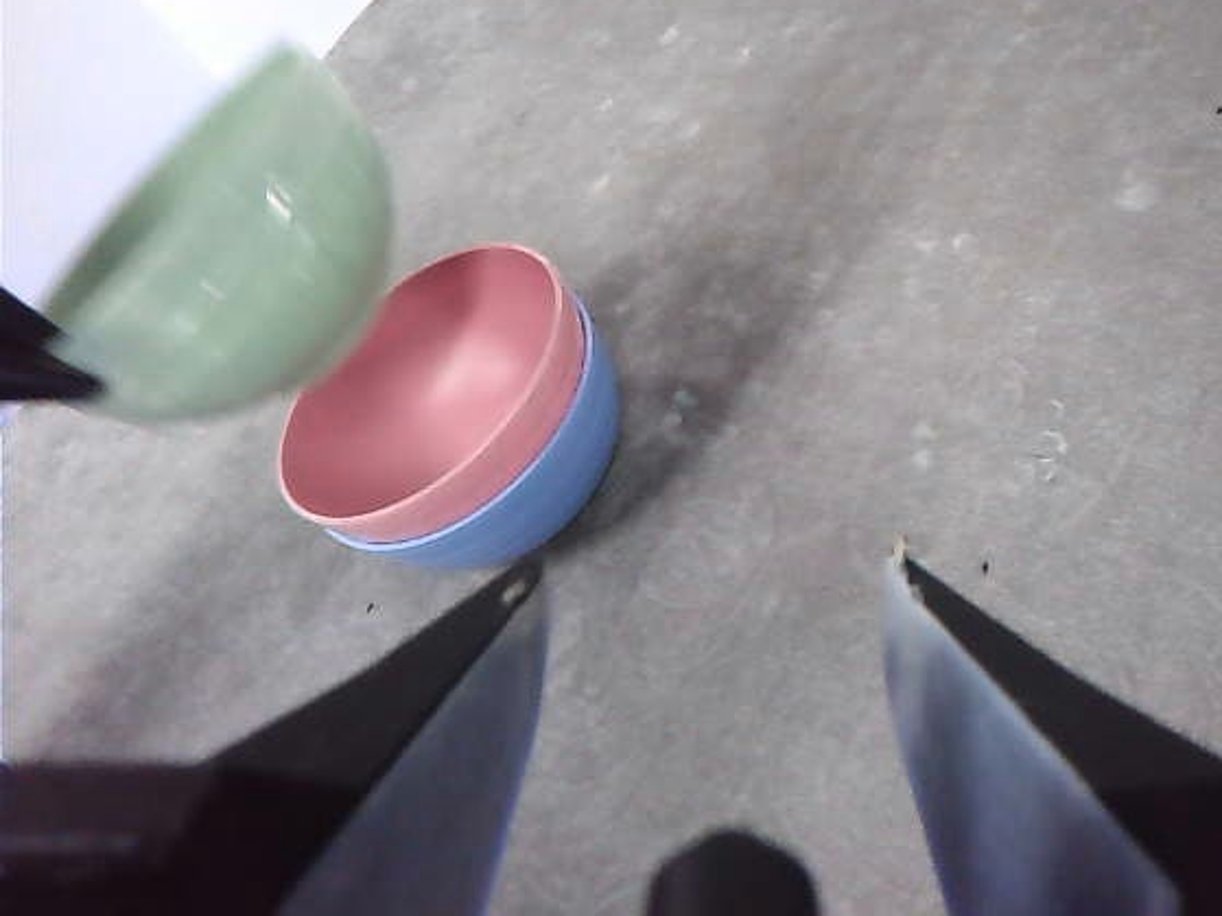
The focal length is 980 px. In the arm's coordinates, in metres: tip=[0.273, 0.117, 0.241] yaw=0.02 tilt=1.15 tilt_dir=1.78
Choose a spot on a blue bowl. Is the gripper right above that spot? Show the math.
Blue bowl: pixel (551, 490)
Going straight down, the gripper lands: below the image
Gap right in the image ≈ -0.135 m
Gap up in the image ≈ 0.165 m
Image right, in the arm's axes = (cos(yaw), sin(yaw)) = (cos(0.02), sin(0.02)) = (1.000, 0.020)
Image up, in the arm's axes = (-sin(yaw), cos(yaw)) = (-0.020, 1.000)
Move = gap right * image right + gap up * image up = -0.135 * (1.000, 0.020) + 0.165 * (-0.020, 1.000) = (-0.138, 0.162) m
Target = tip + move = (0.273, 0.117) + (-0.138, 0.162) = (0.135, 0.279) m
Length of the move = sqrt((-0.138)^2 + 0.162^2) = 0.213 m
Lined up (within 0.02 m)? 0.213 >= 0.02, so no
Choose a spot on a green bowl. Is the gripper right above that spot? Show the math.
Green bowl: pixel (230, 280)
Going straight down, the gripper lands: below the image
Gap right in the image ≈ -0.180 m
Gap up in the image ≈ 0.168 m
Image right, in the arm's axes = (cos(yaw), sin(yaw)) = (cos(0.02), sin(0.02)) = (1.000, 0.020)
Image up, in the arm's axes = (-sin(yaw), cos(yaw)) = (-0.020, 1.000)
Move = gap right * image right + gap up * image up = -0.180 * (1.000, 0.020) + 0.168 * (-0.020, 1.000) = (-0.183, 0.164) m
Target = tip + move = (0.273, 0.117) + (-0.183, 0.164) = (0.090, 0.281) m
Length of the move = sqrt((-0.183)^2 + 0.164^2) = 0.246 m
Lined up (within 0.02 m)? 0.246 >= 0.02, so no
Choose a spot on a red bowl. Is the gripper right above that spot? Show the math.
Red bowl: pixel (453, 392)
Going straight down, the gripper lands: below the image
Gap right in the image ≈ -0.216 m
Gap up in the image ≈ 0.262 m
Image right, in the arm's axes = (cos(yaw), sin(yaw)) = (cos(0.02), sin(0.02)) = (1.000, 0.020)
Image up, in the arm's axes = (-sin(yaw), cos(yaw)) = (-0.020, 1.000)
Move = gap right * image right + gap up * image up = -0.216 * (1.000, 0.020) + 0.262 * (-0.020, 1.000) = (-0.221, 0.258) m
Target = tip + move = (0.273, 0.117) + (-0.221, 0.258) = (0.052, 0.375) m
Length of the move = sqrt((-0.221)^2 + 0.258^2) = 0.340 m
Lined up (within 0.02 m)? 0.340 >= 0.02, so no
